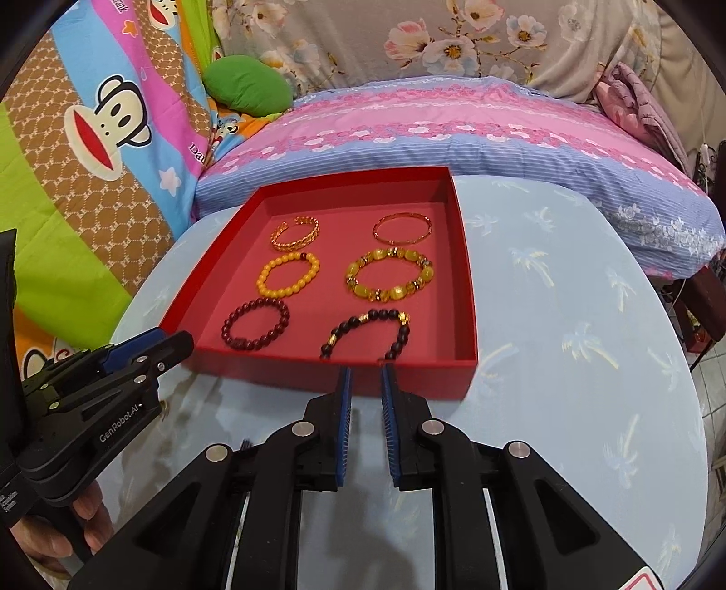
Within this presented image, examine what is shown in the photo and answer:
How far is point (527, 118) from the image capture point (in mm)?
466

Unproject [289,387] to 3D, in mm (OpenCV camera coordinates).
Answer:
(-53, 59, 189)

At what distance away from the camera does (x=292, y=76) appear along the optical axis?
81.2 cm

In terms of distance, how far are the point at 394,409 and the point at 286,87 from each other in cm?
109.6

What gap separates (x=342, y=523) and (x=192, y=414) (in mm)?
148

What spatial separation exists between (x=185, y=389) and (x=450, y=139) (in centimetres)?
47.2

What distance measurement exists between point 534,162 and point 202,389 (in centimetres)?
51.1

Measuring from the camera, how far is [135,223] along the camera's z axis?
32.3 cm

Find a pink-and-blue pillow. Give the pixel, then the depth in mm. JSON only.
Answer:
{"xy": [454, 136], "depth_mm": 374}

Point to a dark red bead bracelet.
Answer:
[255,330]

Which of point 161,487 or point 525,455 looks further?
point 161,487

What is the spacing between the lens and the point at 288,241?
311 millimetres

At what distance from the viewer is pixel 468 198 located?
1.011 ft

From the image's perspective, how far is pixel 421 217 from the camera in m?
0.291

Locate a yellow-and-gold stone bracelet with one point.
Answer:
[389,273]

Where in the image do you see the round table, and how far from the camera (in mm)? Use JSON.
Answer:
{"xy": [567, 341], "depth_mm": 171}

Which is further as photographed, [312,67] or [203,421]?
[312,67]

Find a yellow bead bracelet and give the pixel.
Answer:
[287, 275]

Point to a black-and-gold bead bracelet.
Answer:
[365,334]

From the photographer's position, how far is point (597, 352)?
0.158 m

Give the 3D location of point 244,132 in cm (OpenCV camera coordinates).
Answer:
(-33.3, -47.9, 62.0)

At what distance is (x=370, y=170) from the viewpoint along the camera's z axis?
0.294 metres

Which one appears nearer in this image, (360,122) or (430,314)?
(430,314)
